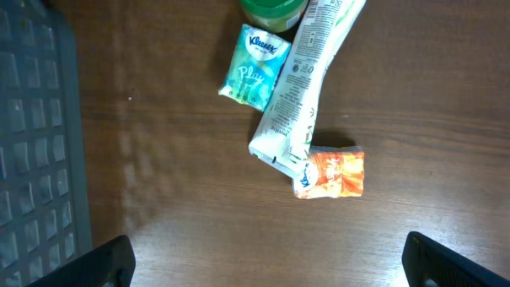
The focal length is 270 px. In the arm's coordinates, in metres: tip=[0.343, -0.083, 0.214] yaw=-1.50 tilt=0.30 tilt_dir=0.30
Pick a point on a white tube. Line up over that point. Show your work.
White tube: pixel (280, 143)
Spot straight below the gripper: (282, 156)
Error right in the image ~ -0.002 m
Error up in the image ~ 0.013 m
Image right, in the arm's axes = (cos(yaw), sin(yaw)) = (cos(-1.50), sin(-1.50)) = (0.071, -0.997)
Image up, in the arm's axes = (-sin(yaw), cos(yaw)) = (0.997, 0.071)
Move = error right * image right + error up * image up = -0.002 * (0.071, -0.997) + 0.013 * (0.997, 0.071) = (0.013, 0.003) m
New position = tip + move = (0.343, -0.083) + (0.013, 0.003) = (0.356, -0.080) m
Length of the move = sqrt(0.013**2 + 0.003**2) = 0.013 m
Lined up before moving (within 0.02 m)? 0.013 < 0.02, so yes
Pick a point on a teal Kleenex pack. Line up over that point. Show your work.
Teal Kleenex pack: pixel (261, 51)
Spot straight below the gripper: (282, 156)
Error right in the image ~ -0.023 m
Error up in the image ~ 0.104 m
Image right, in the arm's axes = (cos(yaw), sin(yaw)) = (cos(-1.50), sin(-1.50)) = (0.071, -0.997)
Image up, in the arm's axes = (-sin(yaw), cos(yaw)) = (0.997, 0.071)
Move = error right * image right + error up * image up = -0.023 * (0.071, -0.997) + 0.104 * (0.997, 0.071) = (0.102, 0.030) m
New position = tip + move = (0.343, -0.083) + (0.102, 0.030) = (0.445, -0.053) m
Length of the move = sqrt(0.102**2 + 0.030**2) = 0.106 m
Lined up before moving (within 0.02 m)? 0.106 >= 0.02, so no
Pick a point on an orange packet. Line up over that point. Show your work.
Orange packet: pixel (330, 178)
Spot straight below the gripper: (282, 156)
Error right in the image ~ 0.051 m
Error up in the image ~ -0.025 m
Image right, in the arm's axes = (cos(yaw), sin(yaw)) = (cos(-1.50), sin(-1.50)) = (0.071, -0.997)
Image up, in the arm's axes = (-sin(yaw), cos(yaw)) = (0.997, 0.071)
Move = error right * image right + error up * image up = 0.051 * (0.071, -0.997) + (-0.025) * (0.997, 0.071) = (-0.021, -0.053) m
New position = tip + move = (0.343, -0.083) + (-0.021, -0.053) = (0.322, -0.136) m
Length of the move = sqrt((-0.021)**2 + (-0.053)**2) = 0.057 m
Lined up before moving (within 0.02 m)? 0.057 >= 0.02, so no
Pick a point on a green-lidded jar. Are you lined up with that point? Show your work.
Green-lidded jar: pixel (274, 13)
Spot straight below the gripper: (282, 156)
Error right in the image ~ -0.008 m
Error up in the image ~ 0.125 m
Image right, in the arm's axes = (cos(yaw), sin(yaw)) = (cos(-1.50), sin(-1.50)) = (0.071, -0.997)
Image up, in the arm's axes = (-sin(yaw), cos(yaw)) = (0.997, 0.071)
Move = error right * image right + error up * image up = -0.008 * (0.071, -0.997) + 0.125 * (0.997, 0.071) = (0.124, 0.017) m
New position = tip + move = (0.343, -0.083) + (0.124, 0.017) = (0.467, -0.066) m
Length of the move = sqrt(0.124**2 + 0.017**2) = 0.125 m
Lined up (within 0.02 m)? 0.125 >= 0.02, so no
